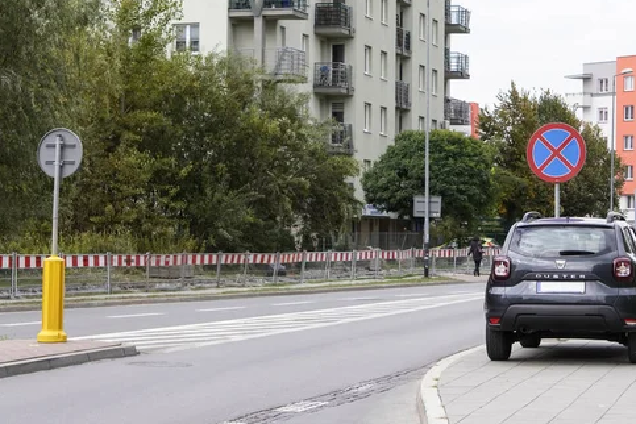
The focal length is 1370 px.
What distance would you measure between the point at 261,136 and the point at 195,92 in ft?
11.3

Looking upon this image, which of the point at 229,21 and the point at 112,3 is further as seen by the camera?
the point at 229,21

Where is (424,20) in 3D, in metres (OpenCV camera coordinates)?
(6.14, -11.02, 78.97)

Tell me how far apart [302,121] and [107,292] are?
19226 millimetres

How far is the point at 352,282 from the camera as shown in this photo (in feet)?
157

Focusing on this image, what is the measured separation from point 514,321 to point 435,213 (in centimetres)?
3918

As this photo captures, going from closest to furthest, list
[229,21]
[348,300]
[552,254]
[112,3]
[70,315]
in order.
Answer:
[552,254]
[70,315]
[348,300]
[112,3]
[229,21]

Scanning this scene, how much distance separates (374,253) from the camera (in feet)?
176

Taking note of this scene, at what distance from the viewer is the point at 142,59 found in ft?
154

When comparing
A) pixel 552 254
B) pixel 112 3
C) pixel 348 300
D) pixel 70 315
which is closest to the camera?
pixel 552 254

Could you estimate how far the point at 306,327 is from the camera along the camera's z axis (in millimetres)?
23373

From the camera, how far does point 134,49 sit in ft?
154

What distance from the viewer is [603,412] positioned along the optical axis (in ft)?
35.0

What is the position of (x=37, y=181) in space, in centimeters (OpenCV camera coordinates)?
(-719, -79, 3515)

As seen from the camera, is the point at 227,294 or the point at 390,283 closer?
the point at 227,294

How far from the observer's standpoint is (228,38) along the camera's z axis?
61.8 metres

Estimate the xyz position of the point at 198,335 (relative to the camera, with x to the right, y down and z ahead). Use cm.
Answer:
(-182, 187, 2084)

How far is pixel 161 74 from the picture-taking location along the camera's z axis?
47.4 m

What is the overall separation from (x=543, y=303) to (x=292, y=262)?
3130 cm

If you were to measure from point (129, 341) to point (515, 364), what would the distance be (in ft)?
20.9

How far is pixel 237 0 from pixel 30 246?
24850 mm

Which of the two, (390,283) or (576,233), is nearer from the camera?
(576,233)

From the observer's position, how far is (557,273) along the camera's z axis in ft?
48.6
